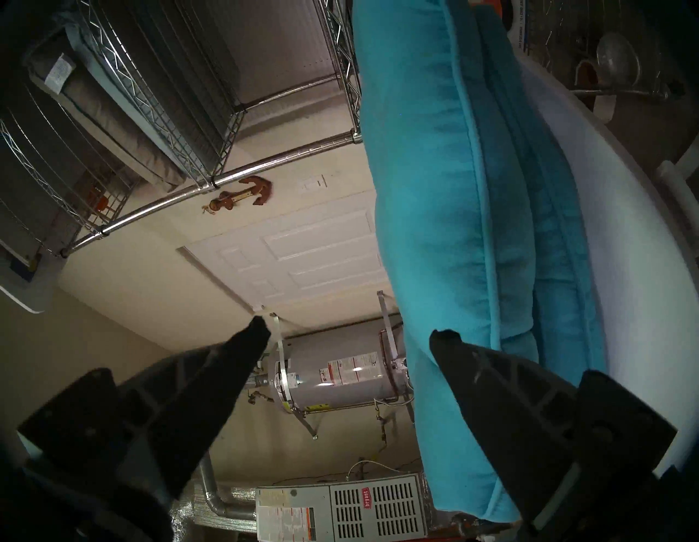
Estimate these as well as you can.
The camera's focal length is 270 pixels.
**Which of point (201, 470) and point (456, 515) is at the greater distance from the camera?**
point (201, 470)

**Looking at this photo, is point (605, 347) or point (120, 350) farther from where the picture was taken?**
point (120, 350)

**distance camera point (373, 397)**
approx. 1.92 m

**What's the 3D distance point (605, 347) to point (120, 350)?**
approx. 2.80 m

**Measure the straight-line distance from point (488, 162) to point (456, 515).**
approx. 1.90 m

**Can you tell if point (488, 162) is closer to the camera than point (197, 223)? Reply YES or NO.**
YES

